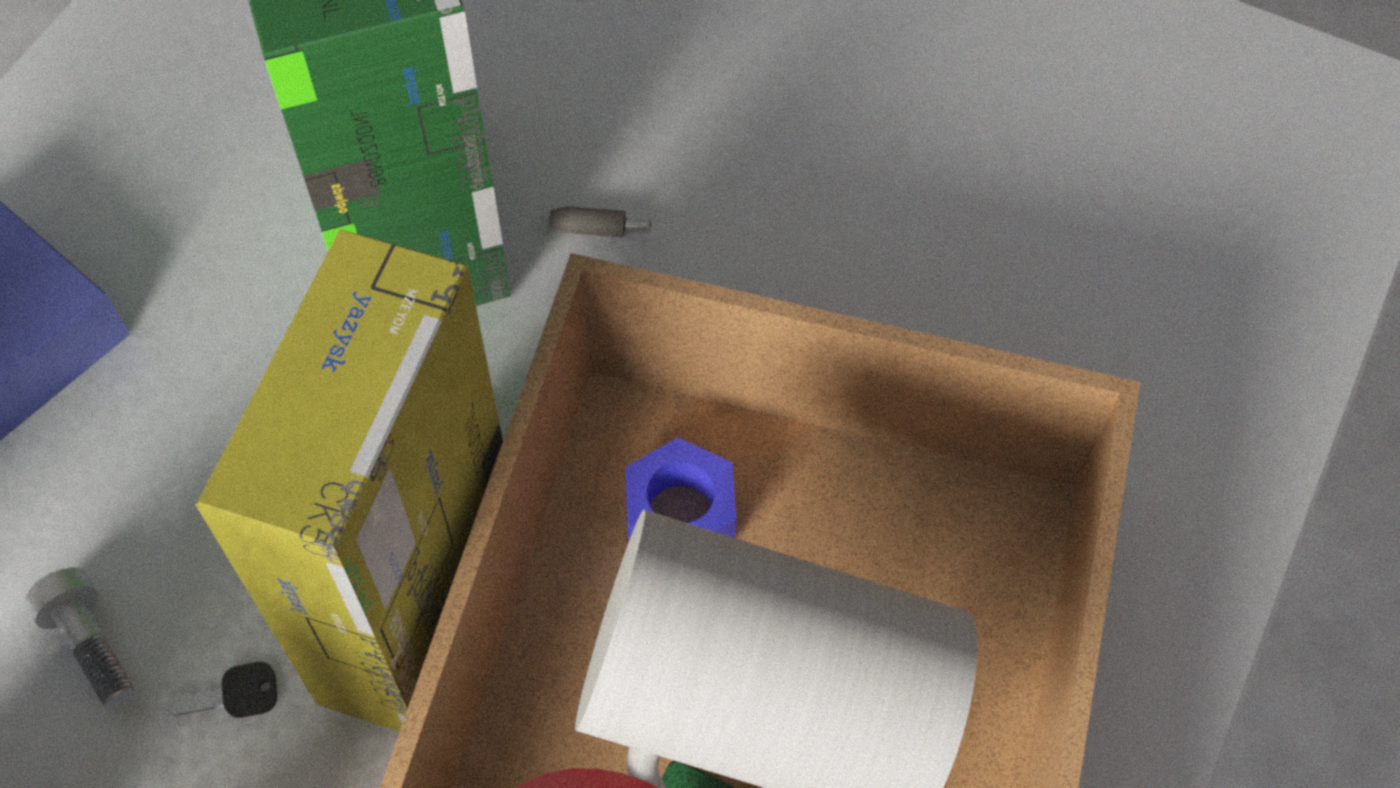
> Guess how far the bolt located at <81, 632> is from the lens. I need it in centimeters. A rough figure will do.
around 57 centimetres
> In this picture, how far from the camera is the plug located at <596, 221> (centimeters)? A rough figure will do.
around 67 centimetres
> Distance from camera: which is greater, the spot at pixel <732, 239> or the box located at <388, 125>?
the spot at pixel <732, 239>
> Say whether the key located at <233, 693> is located less than 40 centimetres from the camera that shot this. Answer yes or no.
no
> Which one's nearer, the spot at pixel <879, 693> or the spot at pixel <376, 697>?
the spot at pixel <879, 693>
> Please determine how far apart the key located at <233, 693> and the spot at pixel <7, 707> are. I need it in centimeters. A rough figure will do.
around 8 centimetres
